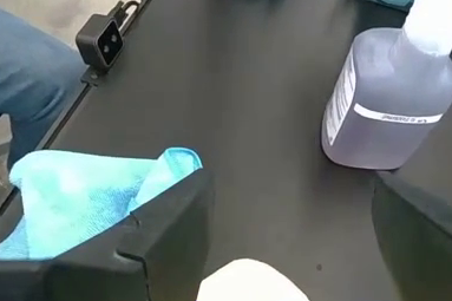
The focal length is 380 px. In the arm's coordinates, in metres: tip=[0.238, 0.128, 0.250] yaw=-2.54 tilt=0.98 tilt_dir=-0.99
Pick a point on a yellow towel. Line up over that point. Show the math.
Yellow towel: pixel (253, 299)
Going straight down, the gripper lands at: (271, 294)
Gap right in the picture ≈ -0.011 m
Gap up in the picture ≈ -0.004 m
Picture right, in the arm's axes = (cos(yaw), sin(yaw)) = (cos(-2.54), sin(-2.54)) = (-0.824, -0.566)
Picture up, in the arm's axes = (-sin(yaw), cos(yaw)) = (0.566, -0.824)
Move = gap right × picture right + gap up × picture up = -0.011 × (-0.824, -0.566) + (-0.004) × (0.566, -0.824) = (0.007, 0.010) m
Goal = tip + move = (0.238, 0.128) + (0.007, 0.010) = (0.245, 0.138) m
Length of the move = √(0.007² + 0.010²) = 0.012 m
Lined up to begin with (within 0.02 m)? 0.012 < 0.02, so yes
